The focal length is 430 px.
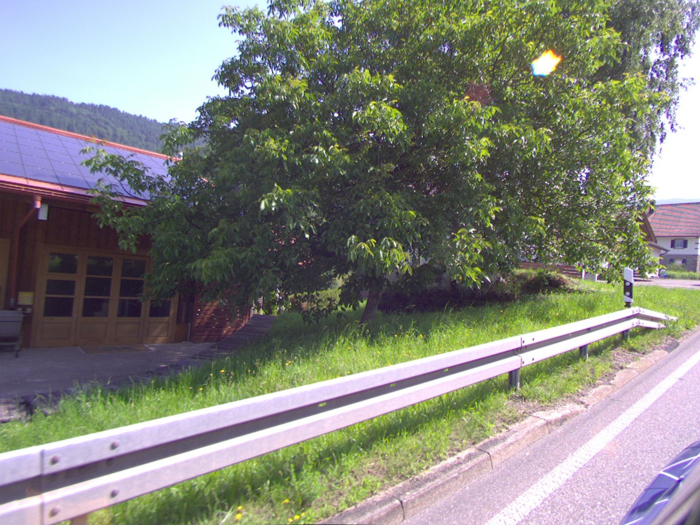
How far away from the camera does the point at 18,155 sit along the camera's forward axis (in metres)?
13.6

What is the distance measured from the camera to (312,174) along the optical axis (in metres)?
7.99

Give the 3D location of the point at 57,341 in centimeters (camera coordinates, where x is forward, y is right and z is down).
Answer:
(1515, -1062, 276)

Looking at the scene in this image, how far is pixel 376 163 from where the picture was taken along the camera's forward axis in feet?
26.6

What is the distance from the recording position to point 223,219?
9531 millimetres

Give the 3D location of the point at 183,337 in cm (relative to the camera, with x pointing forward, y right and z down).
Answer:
(1844, -723, 312)

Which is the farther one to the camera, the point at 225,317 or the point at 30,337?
the point at 225,317

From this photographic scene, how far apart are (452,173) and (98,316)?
14.2 m

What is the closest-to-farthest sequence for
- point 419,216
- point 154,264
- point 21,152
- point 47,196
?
point 419,216 < point 154,264 < point 47,196 < point 21,152

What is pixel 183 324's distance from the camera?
725 inches

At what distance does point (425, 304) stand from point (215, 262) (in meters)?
11.1

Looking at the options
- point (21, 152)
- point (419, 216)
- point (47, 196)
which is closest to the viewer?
point (419, 216)

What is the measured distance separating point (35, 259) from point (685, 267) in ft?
235

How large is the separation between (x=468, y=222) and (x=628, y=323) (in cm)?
288

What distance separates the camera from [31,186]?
442 inches

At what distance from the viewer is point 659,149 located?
16.1m

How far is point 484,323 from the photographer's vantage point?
310 inches

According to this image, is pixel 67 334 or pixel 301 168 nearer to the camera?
pixel 301 168

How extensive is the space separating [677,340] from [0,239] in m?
18.6

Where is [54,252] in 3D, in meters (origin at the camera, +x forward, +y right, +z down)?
(15.05, -10.67, -0.34)

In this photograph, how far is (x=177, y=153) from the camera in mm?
8634

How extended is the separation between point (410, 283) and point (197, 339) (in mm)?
12967

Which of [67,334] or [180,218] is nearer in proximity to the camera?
[180,218]
